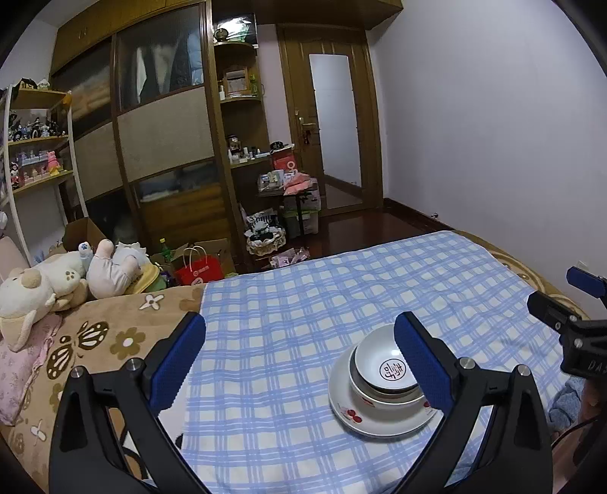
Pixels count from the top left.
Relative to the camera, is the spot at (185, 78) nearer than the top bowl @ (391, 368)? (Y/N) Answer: N.
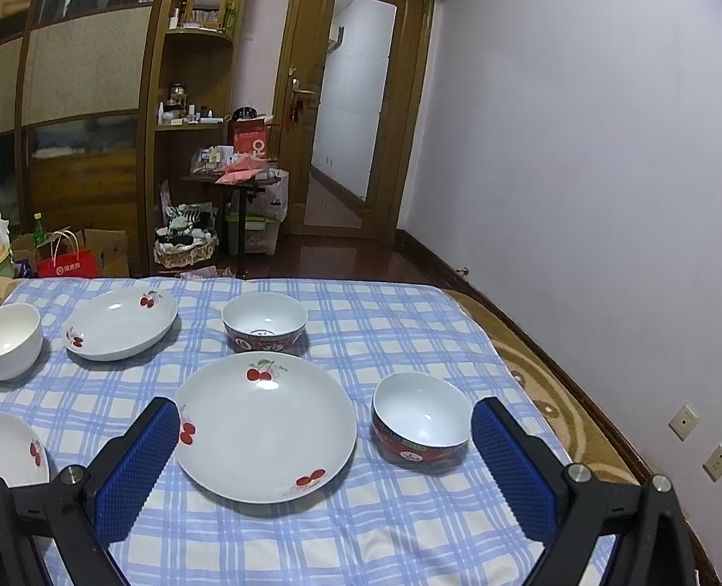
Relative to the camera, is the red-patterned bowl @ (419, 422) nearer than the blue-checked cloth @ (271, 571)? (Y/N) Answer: N.
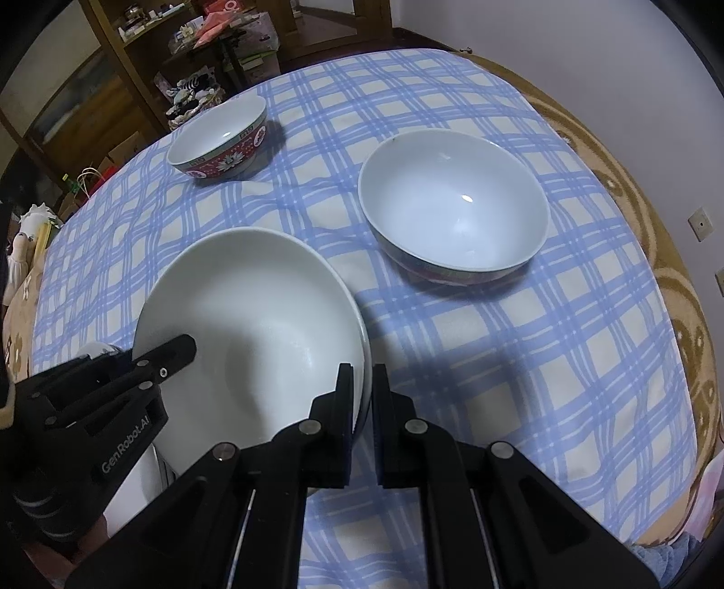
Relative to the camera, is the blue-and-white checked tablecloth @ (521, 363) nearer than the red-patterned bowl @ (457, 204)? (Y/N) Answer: Y.
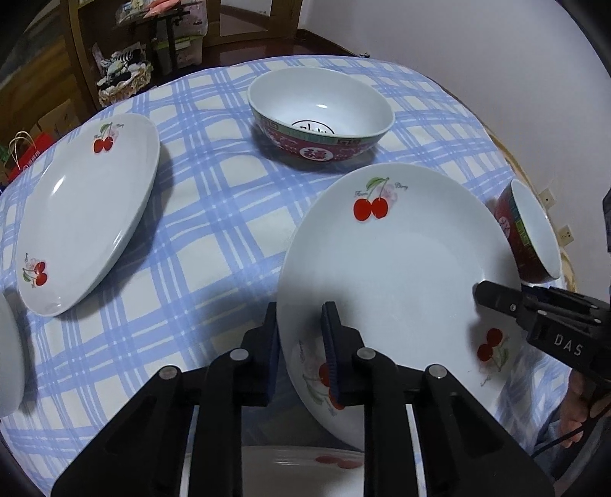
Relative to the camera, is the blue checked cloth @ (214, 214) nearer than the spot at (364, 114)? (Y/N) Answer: Y.
